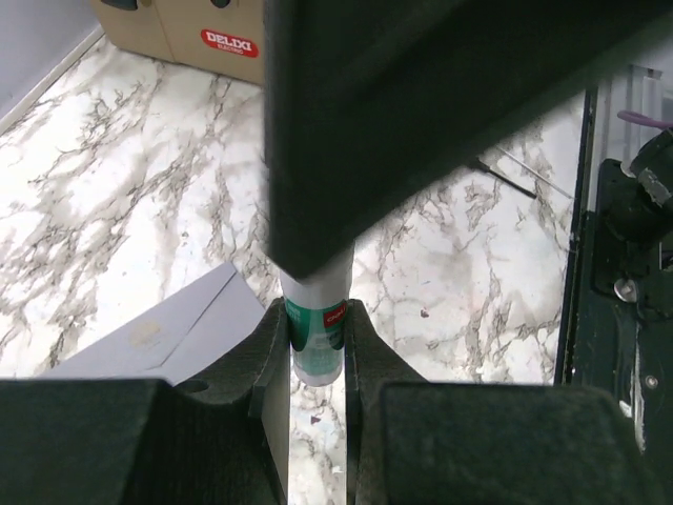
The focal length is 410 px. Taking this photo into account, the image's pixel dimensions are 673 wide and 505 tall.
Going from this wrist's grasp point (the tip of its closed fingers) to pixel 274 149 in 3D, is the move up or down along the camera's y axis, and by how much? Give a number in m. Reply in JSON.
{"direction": "up", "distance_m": 0.038}

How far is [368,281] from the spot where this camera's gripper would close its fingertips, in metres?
0.301

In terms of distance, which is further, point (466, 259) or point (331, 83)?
point (466, 259)

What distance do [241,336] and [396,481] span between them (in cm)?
40.0

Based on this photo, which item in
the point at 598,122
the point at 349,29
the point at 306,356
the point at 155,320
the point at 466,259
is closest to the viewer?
the point at 349,29

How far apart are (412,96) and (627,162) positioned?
59.6 centimetres

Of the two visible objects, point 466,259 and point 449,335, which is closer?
point 449,335

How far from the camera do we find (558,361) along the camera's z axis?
416 mm

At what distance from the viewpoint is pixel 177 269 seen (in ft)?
1.456

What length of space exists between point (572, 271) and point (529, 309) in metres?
0.076

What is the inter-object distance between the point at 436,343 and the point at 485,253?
0.412ft

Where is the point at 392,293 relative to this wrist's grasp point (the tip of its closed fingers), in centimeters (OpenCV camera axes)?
(6.3, 1.9, 29.4)

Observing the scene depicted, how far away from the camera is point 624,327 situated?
0.433 m

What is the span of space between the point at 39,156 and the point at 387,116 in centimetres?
58.8

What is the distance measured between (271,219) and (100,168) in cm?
51.6

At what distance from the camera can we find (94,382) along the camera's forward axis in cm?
3.4

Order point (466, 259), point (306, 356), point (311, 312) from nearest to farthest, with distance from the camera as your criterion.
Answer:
point (306, 356), point (311, 312), point (466, 259)

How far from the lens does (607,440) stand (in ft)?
0.106

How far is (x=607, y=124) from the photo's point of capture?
57.3 centimetres

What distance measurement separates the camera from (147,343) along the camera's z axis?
402mm

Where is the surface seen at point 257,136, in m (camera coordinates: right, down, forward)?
(-0.108, -0.158, 0.535)

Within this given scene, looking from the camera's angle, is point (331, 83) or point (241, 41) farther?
point (241, 41)

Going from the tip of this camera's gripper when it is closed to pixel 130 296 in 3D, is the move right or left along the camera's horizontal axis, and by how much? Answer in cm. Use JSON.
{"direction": "left", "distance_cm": 21.1}

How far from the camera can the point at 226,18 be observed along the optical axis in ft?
1.582

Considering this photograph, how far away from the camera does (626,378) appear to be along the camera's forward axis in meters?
0.409

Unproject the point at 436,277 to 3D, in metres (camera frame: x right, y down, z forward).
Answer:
(0.107, 0.022, 0.455)

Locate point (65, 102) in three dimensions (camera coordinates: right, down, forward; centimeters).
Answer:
(-37.0, -20.9, 55.0)
